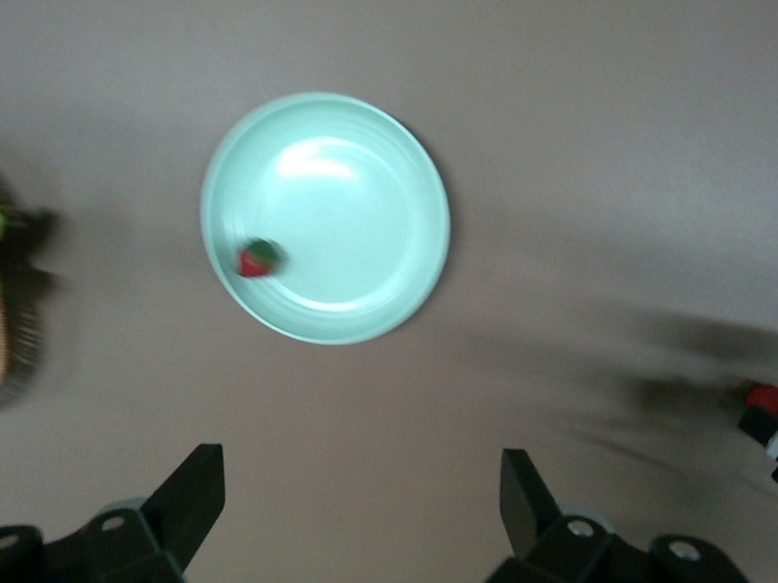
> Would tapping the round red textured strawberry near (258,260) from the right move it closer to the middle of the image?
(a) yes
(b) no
b
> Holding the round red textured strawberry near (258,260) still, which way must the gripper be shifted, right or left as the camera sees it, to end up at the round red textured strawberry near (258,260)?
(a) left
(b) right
a
